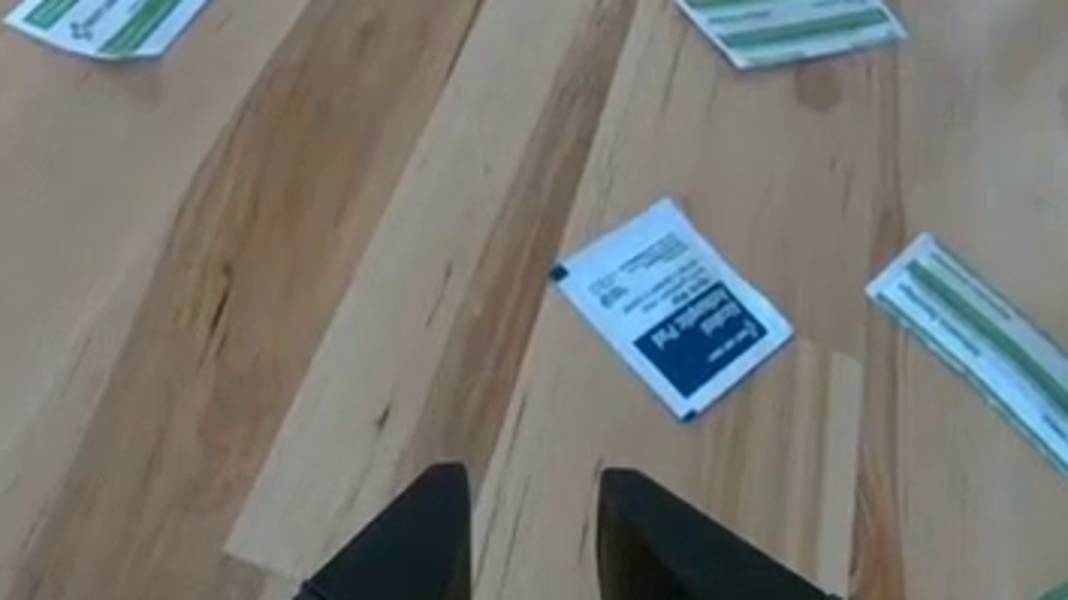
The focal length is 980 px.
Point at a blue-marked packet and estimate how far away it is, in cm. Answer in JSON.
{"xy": [653, 284], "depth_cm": 25.3}
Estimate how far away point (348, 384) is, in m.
0.21
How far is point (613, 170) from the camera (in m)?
0.27
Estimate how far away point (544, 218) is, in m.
0.25
